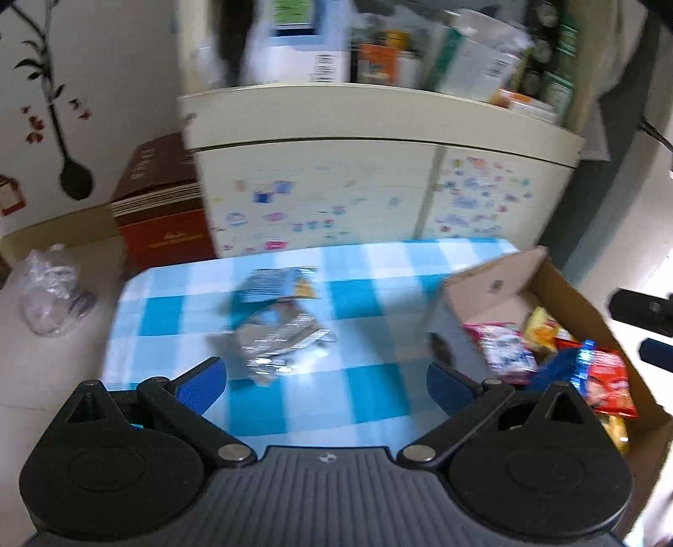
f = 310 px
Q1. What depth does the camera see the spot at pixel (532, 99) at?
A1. About 30.2 centimetres.

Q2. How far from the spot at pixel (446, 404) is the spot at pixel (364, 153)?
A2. About 26.8 centimetres, straight-line.

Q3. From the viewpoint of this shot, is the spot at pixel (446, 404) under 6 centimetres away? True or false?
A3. false

